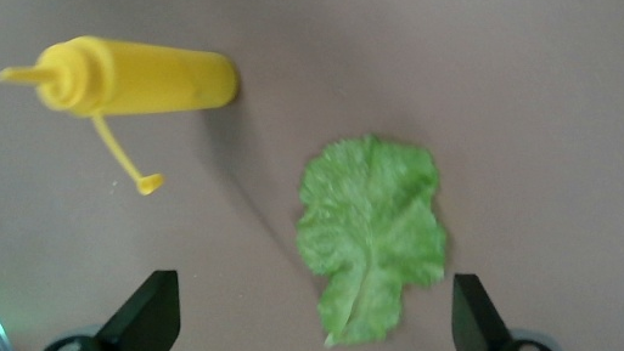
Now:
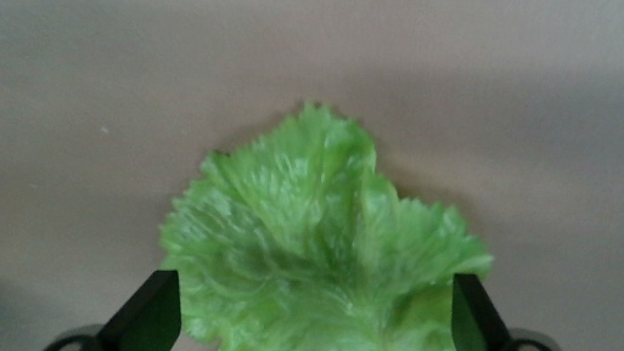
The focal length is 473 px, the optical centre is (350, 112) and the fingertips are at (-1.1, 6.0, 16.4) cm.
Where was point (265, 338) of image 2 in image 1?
[327, 222]
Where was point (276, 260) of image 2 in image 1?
[360, 196]
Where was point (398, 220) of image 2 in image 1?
[421, 218]
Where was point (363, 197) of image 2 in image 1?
[415, 200]
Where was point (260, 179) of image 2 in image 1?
[385, 160]
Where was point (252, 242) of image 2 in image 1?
[357, 181]
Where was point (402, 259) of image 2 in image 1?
[408, 236]
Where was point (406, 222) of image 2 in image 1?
[423, 223]
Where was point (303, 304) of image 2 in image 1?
[353, 222]
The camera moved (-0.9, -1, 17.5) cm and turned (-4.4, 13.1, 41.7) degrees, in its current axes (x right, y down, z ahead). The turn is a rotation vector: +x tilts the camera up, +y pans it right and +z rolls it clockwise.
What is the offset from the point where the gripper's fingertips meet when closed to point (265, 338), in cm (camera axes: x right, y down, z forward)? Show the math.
Same point in image 1: (327, 222)
Lens distortion: small
Without the rotation = (327, 222) rotated by (4.4, -13.1, -41.7) degrees = (294, 214)
Parallax in y = 214 - 338 = -124 px
Pixels from centre = 214 - 112 = 102 px
Depth = (focal length × move down - pixels from centre × move ahead) / parallax = (473 × (-1) - 102 × 17.5) / (-124) = (-473 - 1785) / (-124) = -2258 / (-124) = 18.2 cm
Right of the camera = (x - centre x) × depth / focal length = (265 - 350) × 18.2 / 473 = -3.3 cm
Down from the camera = (y - centre y) × depth / focal length = (338 - 112) × 18.2 / 473 = 8.7 cm
Offset = (right, down, depth) - fingertips = (-3.3, 8.7, 18.2) - (-1.1, 6.0, 16.4) = (-2.2, 2.7, 1.8) cm
Between the fingers? no
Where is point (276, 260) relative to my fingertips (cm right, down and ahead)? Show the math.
Same point in image 1: (360, 196)
Lens distortion: small
Without the rotation = (360, 196) rotated by (4.4, -13.1, -41.7) degrees = (302, 172)
Parallax in y = 172 - 260 = -88 px
Pixels from centre = 172 - 112 = 60 px
Depth = (focal length × move down - pixels from centre × move ahead) / parallax = (473 × (-1) - 60 × 17.5) / (-88) = (-473 - 1050) / (-88) = -1523 / (-88) = 17.3 cm
Right of the camera = (x - centre x) × depth / focal length = (276 - 350) × 17.3 / 473 = -2.7 cm
Down from the camera = (y - centre y) × depth / focal length = (260 - 112) × 17.3 / 473 = 5.4 cm
Offset = (right, down, depth) - fingertips = (-2.7, 5.4, 17.3) - (-1.1, 6.0, 16.4) = (-1.6, -0.6, 0.9) cm
Between the fingers? maybe
